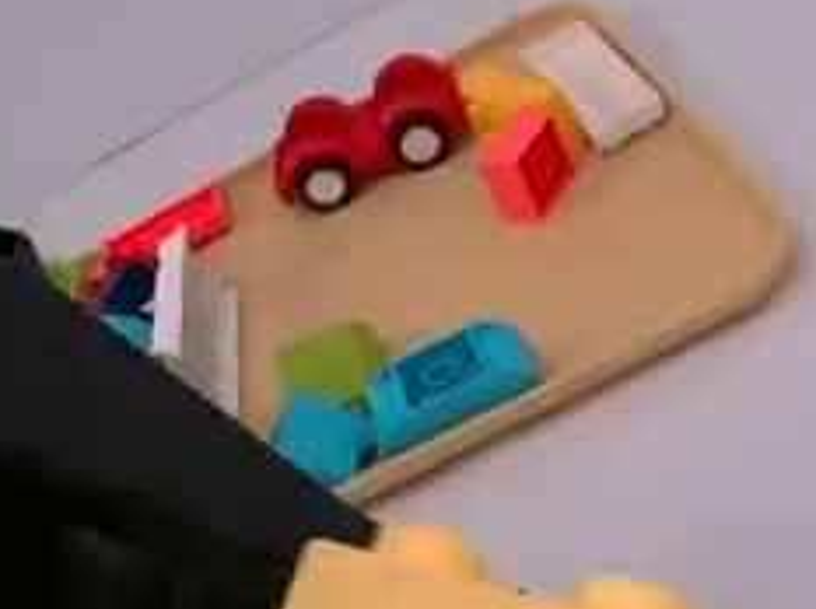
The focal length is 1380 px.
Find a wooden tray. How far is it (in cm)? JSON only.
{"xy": [667, 243], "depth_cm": 51.2}
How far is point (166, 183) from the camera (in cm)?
75.6
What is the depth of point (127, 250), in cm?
67.6
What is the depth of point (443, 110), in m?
0.615
